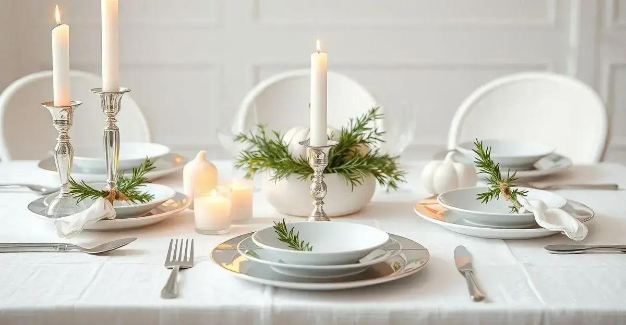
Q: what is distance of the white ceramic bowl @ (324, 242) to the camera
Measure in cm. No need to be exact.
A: 161 cm.
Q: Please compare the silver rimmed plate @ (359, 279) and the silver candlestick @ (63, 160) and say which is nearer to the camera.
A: The silver rimmed plate.
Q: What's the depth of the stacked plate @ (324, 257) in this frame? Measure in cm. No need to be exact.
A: 148 cm.
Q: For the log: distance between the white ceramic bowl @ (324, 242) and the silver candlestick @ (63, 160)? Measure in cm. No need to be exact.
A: 51 cm.
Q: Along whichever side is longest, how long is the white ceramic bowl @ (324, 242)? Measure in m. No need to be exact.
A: 0.19 m.
